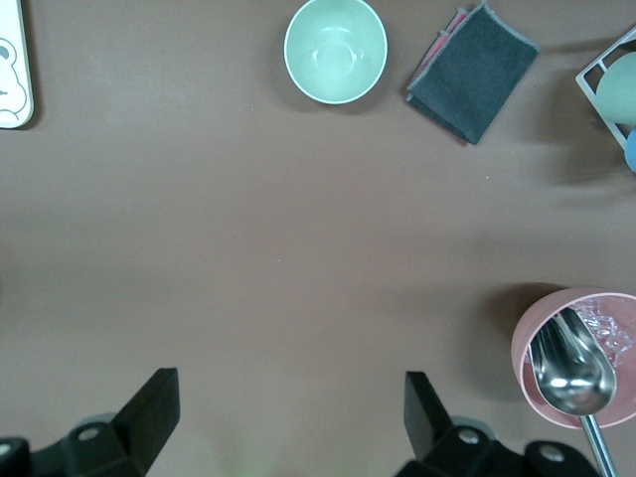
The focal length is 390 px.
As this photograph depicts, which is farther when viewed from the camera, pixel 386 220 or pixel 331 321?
pixel 331 321

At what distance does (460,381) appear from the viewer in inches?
23.58

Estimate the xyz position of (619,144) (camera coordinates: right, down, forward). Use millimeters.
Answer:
(404, -129, 514)

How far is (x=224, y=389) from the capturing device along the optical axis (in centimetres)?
60.6

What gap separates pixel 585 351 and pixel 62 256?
0.747 meters

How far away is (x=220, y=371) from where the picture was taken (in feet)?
1.962

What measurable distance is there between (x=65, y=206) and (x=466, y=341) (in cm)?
62.0

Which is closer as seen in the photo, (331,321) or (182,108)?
(182,108)

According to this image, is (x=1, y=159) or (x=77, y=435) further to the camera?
(x=1, y=159)

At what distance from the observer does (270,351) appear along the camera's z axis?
23.20 inches

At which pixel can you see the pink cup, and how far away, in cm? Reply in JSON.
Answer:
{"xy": [534, 330], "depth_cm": 48.0}

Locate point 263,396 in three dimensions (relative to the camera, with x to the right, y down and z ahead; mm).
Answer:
(-90, 247, 608)

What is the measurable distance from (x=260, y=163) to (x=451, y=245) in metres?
0.292

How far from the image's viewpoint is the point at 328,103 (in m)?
0.506

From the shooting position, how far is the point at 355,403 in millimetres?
610

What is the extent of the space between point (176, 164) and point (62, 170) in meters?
0.161

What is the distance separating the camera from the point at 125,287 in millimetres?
568

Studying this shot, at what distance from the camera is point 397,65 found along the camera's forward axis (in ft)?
1.622
